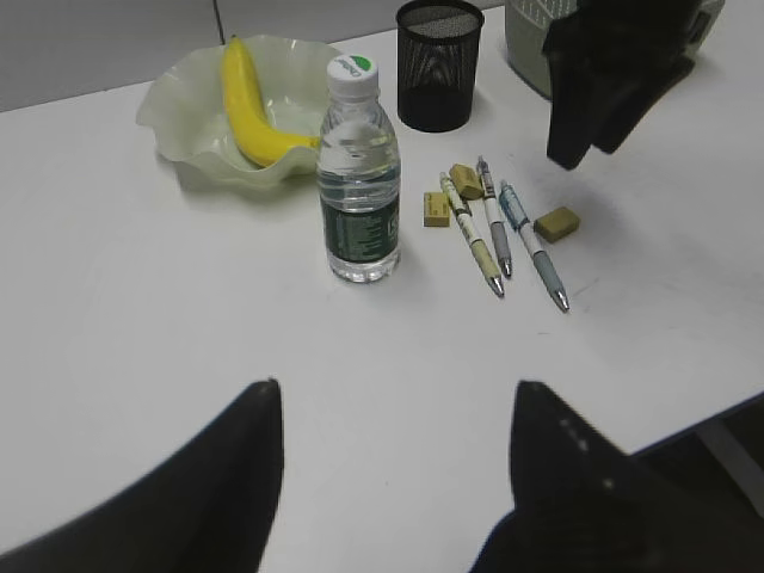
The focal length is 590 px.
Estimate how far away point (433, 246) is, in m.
0.480
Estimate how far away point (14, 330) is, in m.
0.427
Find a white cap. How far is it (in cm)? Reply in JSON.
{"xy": [351, 74], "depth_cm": 34.2}
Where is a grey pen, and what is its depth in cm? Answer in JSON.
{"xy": [507, 197], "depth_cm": 50.9}
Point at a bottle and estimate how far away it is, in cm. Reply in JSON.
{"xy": [359, 161], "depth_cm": 37.1}
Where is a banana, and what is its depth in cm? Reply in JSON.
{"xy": [264, 143], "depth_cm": 52.3}
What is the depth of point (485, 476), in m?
0.353
